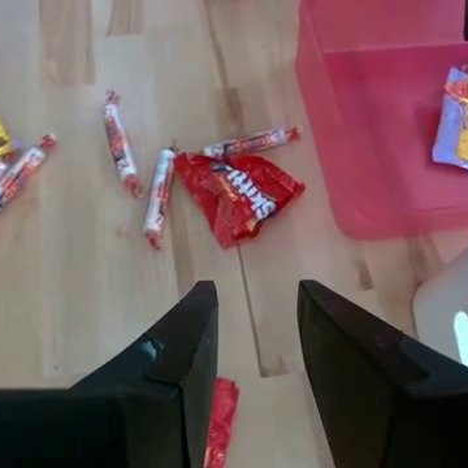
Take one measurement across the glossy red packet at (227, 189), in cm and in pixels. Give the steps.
True size ≈ 5.8 cm
Edge pixels: (200, 206), (272, 164)
Size in pixels = √((272 − 200)² + (206 − 164)²) = 83 px
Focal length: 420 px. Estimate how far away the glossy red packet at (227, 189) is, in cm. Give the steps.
Depth = focal length × true size / size in pixels = 420 × 5.8 / 83 = 29.3 cm
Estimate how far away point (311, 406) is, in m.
0.26
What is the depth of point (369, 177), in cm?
31.9
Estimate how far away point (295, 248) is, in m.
0.29
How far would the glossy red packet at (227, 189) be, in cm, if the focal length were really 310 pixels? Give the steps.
Depth = focal length × true size / size in pixels = 310 × 5.8 / 83 = 21.7 cm
